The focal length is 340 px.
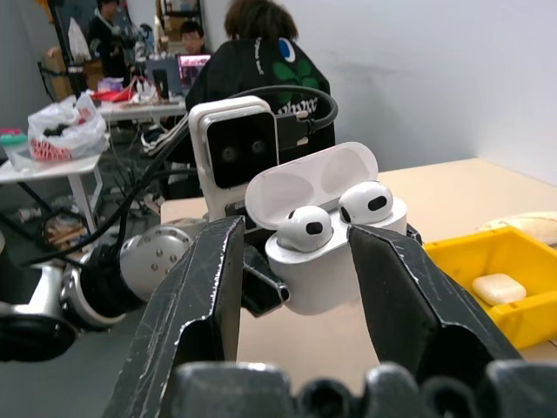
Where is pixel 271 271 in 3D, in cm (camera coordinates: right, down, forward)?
(-0.2, 2.7, 14.8)

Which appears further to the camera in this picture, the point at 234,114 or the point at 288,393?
the point at 234,114

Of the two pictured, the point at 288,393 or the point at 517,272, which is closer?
the point at 288,393

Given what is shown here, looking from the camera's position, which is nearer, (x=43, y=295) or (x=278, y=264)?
(x=278, y=264)

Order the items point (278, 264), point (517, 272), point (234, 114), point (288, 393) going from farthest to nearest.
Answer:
point (517, 272) → point (234, 114) → point (278, 264) → point (288, 393)

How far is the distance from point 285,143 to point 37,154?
4.567 feet

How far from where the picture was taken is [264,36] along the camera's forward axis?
1046 millimetres

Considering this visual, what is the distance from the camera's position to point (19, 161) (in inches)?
48.93

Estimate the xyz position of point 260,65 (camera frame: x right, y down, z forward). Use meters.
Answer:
(-0.044, -0.422, 1.025)

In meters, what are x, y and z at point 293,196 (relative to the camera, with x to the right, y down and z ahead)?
(0.009, -0.006, 0.178)

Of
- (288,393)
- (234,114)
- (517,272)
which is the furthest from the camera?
(517,272)

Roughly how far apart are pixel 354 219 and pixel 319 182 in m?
0.04

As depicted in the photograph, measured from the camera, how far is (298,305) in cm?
14.4

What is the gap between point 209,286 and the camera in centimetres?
6.2

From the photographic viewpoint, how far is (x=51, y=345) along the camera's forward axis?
0.27m

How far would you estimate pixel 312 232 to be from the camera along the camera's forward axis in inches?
5.65

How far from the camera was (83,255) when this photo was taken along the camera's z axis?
297mm

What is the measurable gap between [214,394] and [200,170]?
6.14 inches

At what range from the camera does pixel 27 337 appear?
25.5 centimetres

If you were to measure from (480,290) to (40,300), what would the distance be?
1.451 ft

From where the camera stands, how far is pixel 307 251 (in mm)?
141

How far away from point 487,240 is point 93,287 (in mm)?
405

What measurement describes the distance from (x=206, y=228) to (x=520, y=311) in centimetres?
31.7
